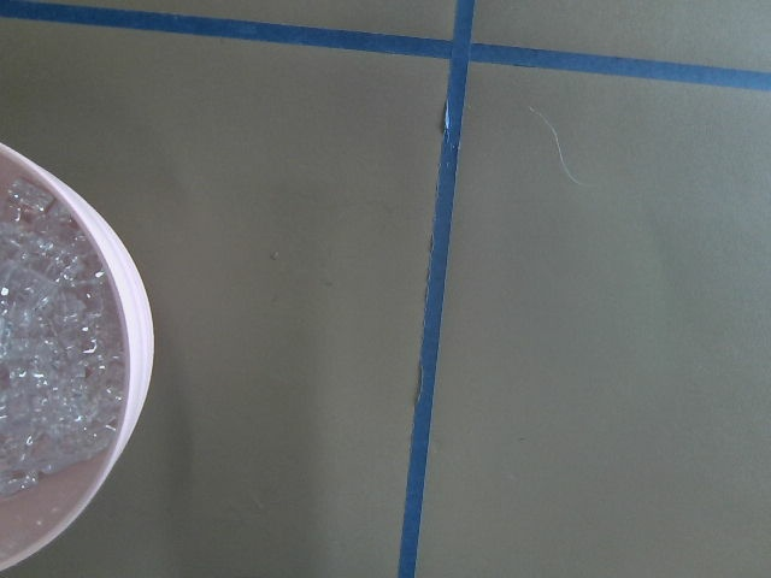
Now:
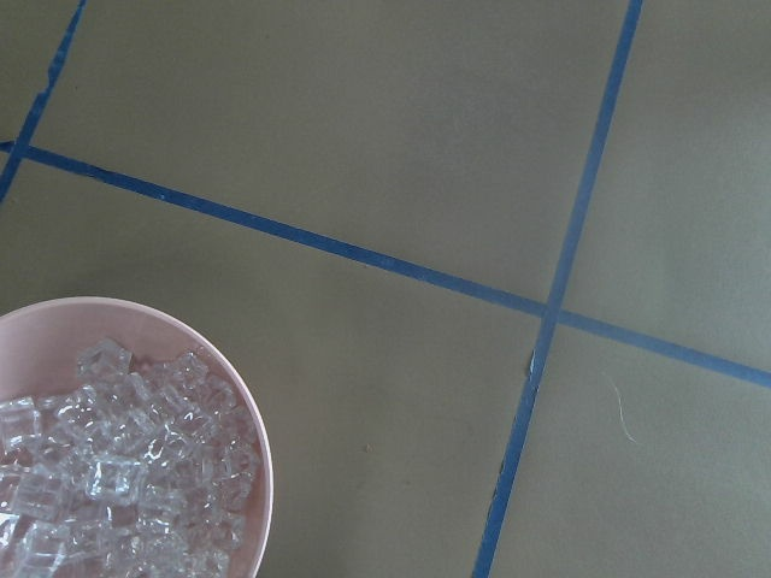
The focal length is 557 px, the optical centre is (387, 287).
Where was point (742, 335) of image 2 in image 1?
[696, 29]
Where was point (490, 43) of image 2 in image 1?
out of view
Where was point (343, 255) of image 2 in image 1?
[192, 33]
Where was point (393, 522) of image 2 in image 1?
[321, 329]
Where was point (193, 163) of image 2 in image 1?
out of view
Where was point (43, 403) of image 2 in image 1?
out of view
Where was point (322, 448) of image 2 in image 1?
[223, 267]
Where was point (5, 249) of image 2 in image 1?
out of view
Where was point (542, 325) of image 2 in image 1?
[452, 68]
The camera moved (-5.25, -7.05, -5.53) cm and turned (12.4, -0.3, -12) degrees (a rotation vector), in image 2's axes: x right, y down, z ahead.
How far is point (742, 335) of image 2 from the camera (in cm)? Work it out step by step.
In image 1: (696, 29)
Lens distortion: small
Without the rotation = (696, 29) rotated by (-12.4, 0.3, 12) degrees = (713, 227)
Disparity in y = 227 - 335 = -108 px
Pixels from centre = 227 - 287 = -60 px
Depth = (focal length * move down - pixels from centre * move ahead) / disparity = (557 * (-7.05) - (-60) * (-5.53)) / (-108) = (-3926.85 - 331.8) / (-108) = -4258.65 / (-108) = 39.4 cm
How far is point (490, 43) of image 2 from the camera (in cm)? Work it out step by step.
In image 1: out of view, so can't triangulate
Estimated depth ≈ 42.4 cm
